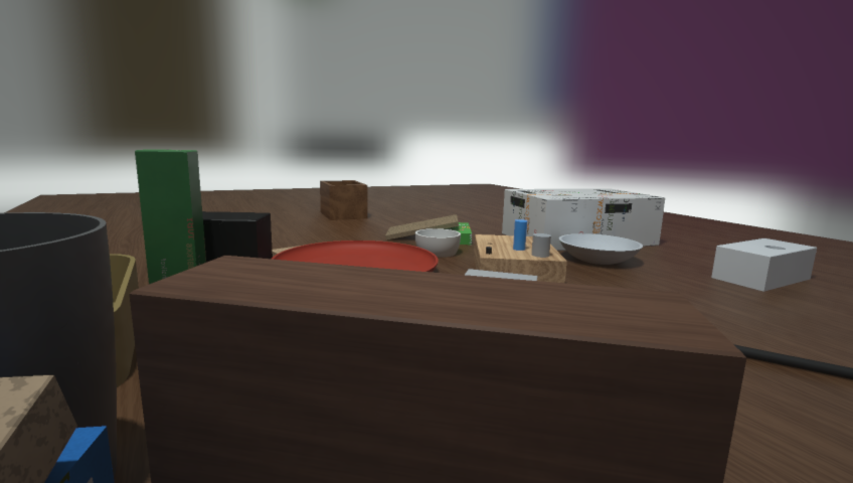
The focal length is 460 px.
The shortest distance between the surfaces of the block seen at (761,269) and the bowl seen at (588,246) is 68 mm.
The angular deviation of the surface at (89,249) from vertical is 1 deg.
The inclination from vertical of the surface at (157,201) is 0 deg.
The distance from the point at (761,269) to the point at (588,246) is 176 mm.
